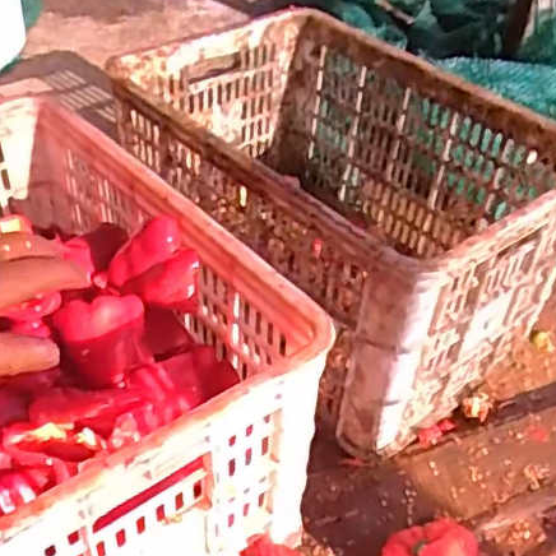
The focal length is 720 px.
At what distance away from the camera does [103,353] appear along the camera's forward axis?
63.4 centimetres

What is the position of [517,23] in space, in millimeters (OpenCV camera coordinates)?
(431, -459, 1311)

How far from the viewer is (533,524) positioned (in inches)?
30.15

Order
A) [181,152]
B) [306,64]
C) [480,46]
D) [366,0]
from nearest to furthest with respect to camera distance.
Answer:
[181,152] < [306,64] < [480,46] < [366,0]

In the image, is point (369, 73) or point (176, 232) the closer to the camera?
point (176, 232)

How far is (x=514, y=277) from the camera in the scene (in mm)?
789

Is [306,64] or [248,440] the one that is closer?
[248,440]

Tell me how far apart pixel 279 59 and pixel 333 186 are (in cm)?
22.1

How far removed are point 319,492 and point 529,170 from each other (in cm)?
46.1

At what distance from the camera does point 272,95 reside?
1095 millimetres

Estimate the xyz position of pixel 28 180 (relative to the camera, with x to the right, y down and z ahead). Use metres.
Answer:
(-0.295, -0.115, 0.851)

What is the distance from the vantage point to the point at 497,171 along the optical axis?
923mm

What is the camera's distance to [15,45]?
1.451 m

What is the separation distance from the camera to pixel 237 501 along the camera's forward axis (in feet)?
1.963

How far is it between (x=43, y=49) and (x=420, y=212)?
90.2 cm

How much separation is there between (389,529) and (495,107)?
1.665 feet

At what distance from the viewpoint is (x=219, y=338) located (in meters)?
0.705

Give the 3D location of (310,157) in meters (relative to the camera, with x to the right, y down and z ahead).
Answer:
(0.052, -0.193, 1.160)

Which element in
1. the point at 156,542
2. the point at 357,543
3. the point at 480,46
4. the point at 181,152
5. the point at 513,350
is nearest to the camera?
the point at 156,542

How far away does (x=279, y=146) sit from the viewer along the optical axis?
3.791 ft

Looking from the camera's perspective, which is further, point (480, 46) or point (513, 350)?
point (480, 46)

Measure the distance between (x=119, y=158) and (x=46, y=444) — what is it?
0.951 feet

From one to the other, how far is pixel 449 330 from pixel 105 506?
412 millimetres
